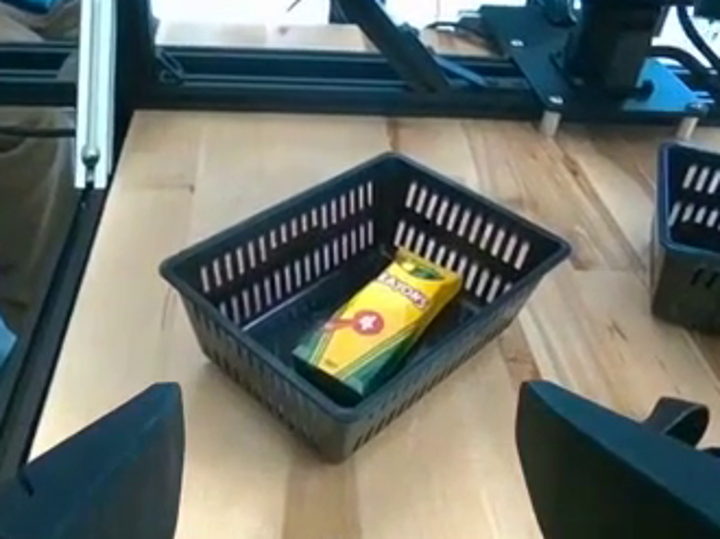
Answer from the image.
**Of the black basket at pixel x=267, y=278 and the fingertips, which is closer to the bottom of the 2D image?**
The fingertips are closer to the bottom edge than the black basket at pixel x=267, y=278.

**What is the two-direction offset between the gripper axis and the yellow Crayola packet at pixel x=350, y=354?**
Move the gripper 0.012 metres to the right and 0.086 metres down.

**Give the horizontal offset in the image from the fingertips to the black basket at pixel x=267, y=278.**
It comes to 0.027 metres to the left.

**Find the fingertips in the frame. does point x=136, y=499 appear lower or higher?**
Point x=136, y=499 is lower in the frame.

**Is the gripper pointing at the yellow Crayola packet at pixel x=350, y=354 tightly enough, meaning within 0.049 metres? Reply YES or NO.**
NO

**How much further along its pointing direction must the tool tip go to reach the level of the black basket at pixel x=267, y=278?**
Roughly 0.227 metres.

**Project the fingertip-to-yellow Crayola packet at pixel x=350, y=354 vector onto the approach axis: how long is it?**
Something like 0.193 metres.

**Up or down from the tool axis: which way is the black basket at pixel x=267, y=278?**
To aim directly at the black basket at pixel x=267, y=278, the end effector must shift, in its own frame, down.

